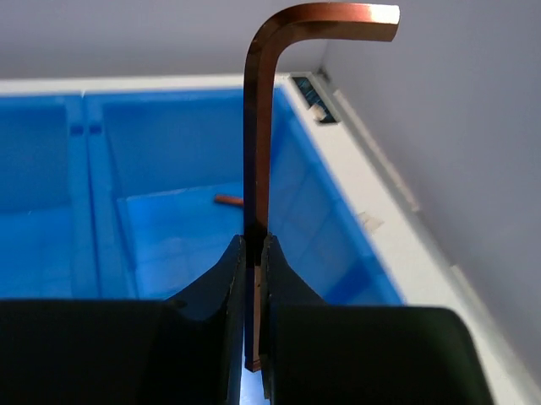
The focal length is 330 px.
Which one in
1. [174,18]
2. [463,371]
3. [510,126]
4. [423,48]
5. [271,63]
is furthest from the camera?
[174,18]

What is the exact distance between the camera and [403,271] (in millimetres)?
333

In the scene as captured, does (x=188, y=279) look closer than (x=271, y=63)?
No

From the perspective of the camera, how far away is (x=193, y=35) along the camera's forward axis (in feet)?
1.441

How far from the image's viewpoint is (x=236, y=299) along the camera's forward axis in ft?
0.297

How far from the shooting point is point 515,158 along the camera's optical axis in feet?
0.980

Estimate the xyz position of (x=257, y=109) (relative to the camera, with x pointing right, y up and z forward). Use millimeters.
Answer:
(-5, 34, 114)

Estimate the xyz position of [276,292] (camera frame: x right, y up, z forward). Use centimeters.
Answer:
(0.2, -2.2, 8.5)

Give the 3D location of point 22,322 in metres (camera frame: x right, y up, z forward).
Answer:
(-0.025, -0.011, 0.032)

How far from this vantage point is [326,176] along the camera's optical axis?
22.7 centimetres

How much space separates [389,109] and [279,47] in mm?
366

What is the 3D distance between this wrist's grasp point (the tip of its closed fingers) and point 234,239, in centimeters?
1.4

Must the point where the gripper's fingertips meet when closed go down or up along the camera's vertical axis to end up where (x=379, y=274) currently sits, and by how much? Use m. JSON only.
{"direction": "down", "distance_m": 0.022}

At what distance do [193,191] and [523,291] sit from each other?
0.331 meters

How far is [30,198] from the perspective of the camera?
271 mm

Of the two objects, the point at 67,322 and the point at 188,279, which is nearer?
the point at 67,322

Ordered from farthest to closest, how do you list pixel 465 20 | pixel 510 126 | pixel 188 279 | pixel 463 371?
pixel 465 20 > pixel 510 126 > pixel 188 279 > pixel 463 371

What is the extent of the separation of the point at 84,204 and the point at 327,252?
15.2cm

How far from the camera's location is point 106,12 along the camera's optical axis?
1.251ft

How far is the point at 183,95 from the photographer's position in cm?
24.8

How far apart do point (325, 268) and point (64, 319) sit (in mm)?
211

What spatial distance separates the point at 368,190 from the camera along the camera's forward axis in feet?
1.287

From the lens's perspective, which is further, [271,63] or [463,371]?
[271,63]

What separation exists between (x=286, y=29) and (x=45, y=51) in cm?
42.0

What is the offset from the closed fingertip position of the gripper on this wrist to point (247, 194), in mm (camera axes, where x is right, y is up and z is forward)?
(-3, 22, -19)

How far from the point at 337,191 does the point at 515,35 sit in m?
0.226

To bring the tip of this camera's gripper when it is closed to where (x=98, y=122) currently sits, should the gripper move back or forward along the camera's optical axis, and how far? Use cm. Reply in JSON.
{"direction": "forward", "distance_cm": 6.4}
